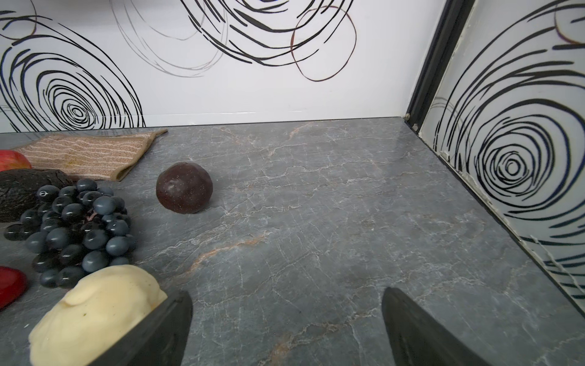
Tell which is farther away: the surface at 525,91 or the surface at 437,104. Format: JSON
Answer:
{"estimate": "surface at 437,104"}
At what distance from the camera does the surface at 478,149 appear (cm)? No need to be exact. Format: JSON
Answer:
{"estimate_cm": 33}
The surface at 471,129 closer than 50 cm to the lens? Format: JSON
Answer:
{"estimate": true}
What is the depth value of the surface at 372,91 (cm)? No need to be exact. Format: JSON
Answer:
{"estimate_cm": 44}
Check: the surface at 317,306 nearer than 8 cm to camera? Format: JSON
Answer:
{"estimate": false}
